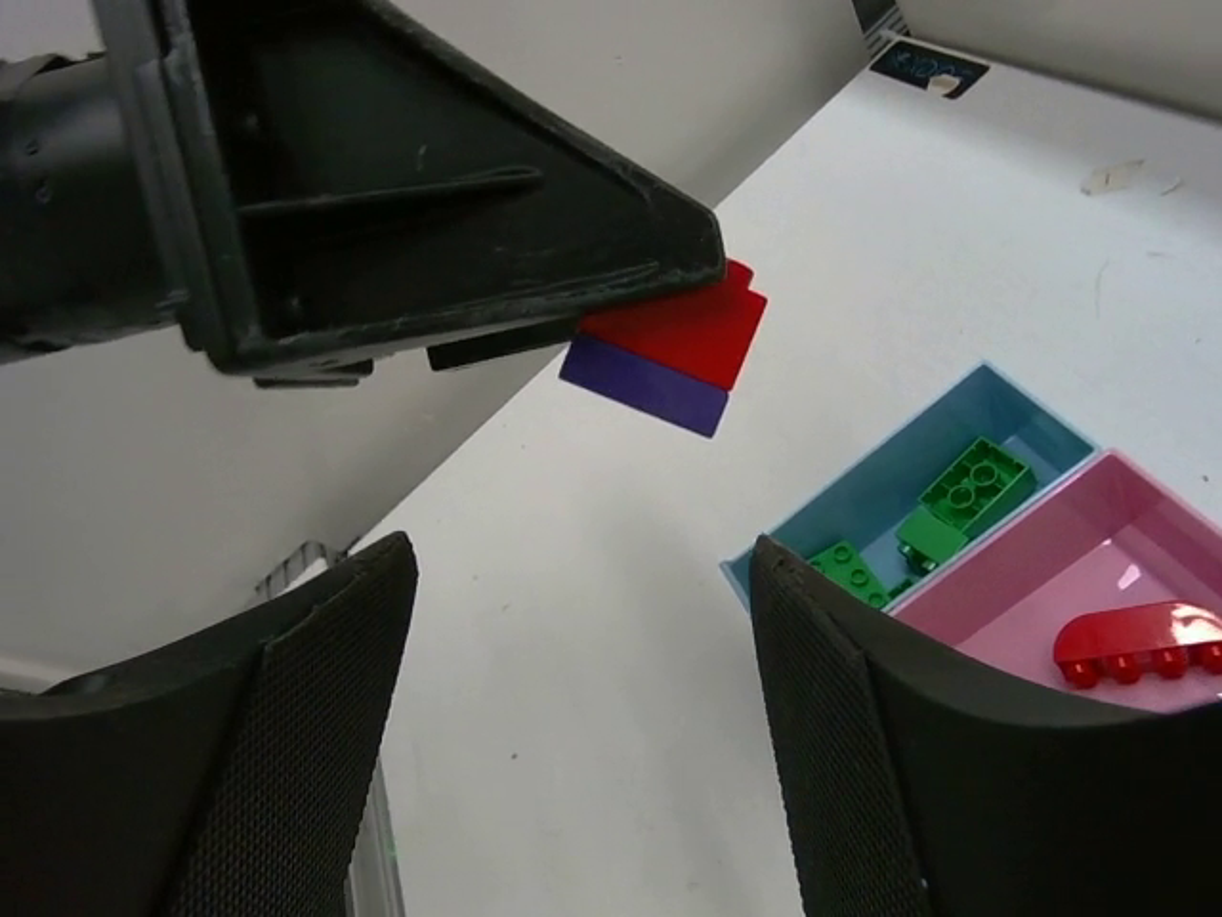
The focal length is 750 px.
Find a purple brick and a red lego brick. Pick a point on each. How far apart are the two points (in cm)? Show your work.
Purple brick: pixel (600, 367), depth ~ 14.0 cm
Red lego brick: pixel (697, 333), depth ~ 14.0 cm
Difference in the image plane ~ 1.9 cm
Depth difference = 14.0 - 14.0 = 0.0 cm
Straight-line distance = sqrt(difference in the image plane**2 + depth difference**2) = sqrt(1.9**2 + 0.0**2) = 1.9 cm
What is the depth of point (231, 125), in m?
0.12
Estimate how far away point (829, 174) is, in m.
0.60
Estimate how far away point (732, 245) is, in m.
0.64
